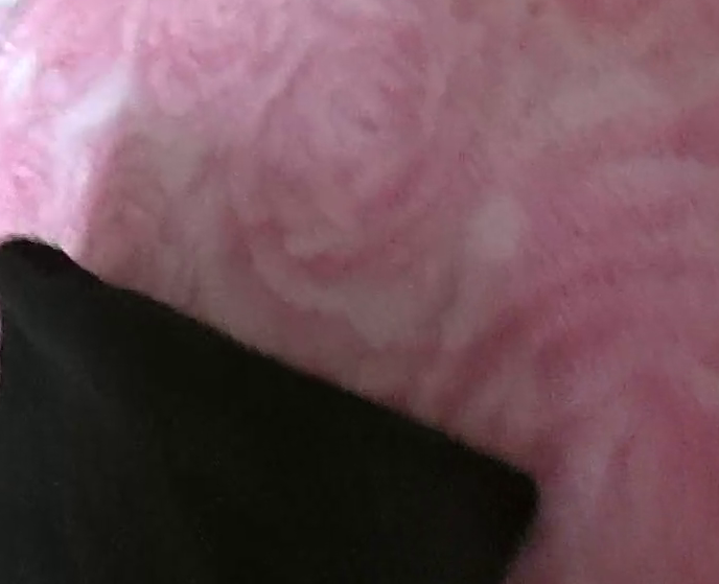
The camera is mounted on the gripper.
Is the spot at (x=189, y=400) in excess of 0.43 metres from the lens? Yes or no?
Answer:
No
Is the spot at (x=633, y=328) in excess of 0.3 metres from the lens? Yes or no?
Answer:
No
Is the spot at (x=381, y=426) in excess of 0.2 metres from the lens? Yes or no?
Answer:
No
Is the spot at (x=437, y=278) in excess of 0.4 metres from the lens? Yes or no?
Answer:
No
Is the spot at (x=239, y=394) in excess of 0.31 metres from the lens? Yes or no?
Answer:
No
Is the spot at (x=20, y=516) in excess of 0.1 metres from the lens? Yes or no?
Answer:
Yes
